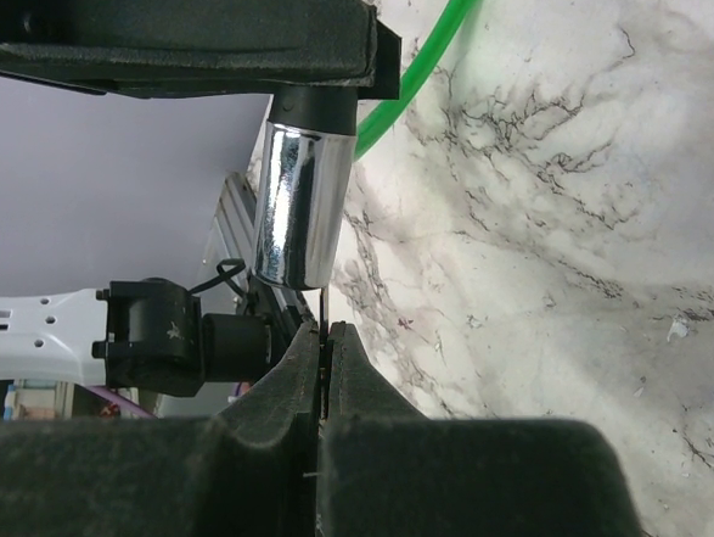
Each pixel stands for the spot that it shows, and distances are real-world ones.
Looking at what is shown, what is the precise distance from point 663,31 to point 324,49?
0.156 m

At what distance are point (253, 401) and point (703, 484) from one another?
0.502 feet

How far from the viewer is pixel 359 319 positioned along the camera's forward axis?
1.107ft

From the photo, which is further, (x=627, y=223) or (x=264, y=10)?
(x=627, y=223)

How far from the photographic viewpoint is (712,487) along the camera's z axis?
0.151m

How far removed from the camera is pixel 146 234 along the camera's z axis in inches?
25.79

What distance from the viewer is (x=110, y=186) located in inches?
23.50

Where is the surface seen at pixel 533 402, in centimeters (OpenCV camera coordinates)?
(7.8, 5.9, 21.0)

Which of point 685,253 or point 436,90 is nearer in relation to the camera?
point 685,253

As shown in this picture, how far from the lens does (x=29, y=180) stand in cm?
55.5

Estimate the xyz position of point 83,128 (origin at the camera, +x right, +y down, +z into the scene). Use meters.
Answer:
(-0.318, -0.162, 0.546)

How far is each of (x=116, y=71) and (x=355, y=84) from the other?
5.3cm

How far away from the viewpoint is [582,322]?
19.5 cm

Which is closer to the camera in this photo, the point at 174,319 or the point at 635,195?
the point at 635,195

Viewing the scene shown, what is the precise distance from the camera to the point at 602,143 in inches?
7.70

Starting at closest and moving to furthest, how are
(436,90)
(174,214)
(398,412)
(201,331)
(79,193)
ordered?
1. (398,412)
2. (436,90)
3. (201,331)
4. (79,193)
5. (174,214)

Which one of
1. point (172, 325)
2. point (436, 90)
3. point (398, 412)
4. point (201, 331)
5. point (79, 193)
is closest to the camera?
point (398, 412)

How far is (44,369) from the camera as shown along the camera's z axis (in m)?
0.341

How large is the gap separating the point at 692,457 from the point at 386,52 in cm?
16.0

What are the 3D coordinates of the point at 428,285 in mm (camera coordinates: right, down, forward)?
(42, 10, 278)

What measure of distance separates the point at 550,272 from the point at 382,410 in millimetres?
153

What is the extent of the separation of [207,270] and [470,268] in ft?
1.698

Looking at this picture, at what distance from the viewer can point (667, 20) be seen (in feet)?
0.589
